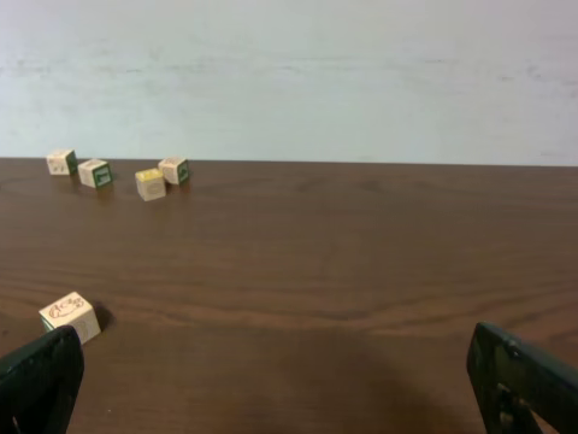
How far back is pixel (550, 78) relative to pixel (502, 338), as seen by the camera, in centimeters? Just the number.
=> 47.0
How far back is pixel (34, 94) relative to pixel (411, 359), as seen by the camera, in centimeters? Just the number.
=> 26.4
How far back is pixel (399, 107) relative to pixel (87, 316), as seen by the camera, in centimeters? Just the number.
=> 28.2
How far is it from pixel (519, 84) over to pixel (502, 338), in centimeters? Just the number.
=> 58.8
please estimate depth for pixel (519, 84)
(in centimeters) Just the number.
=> 56.0
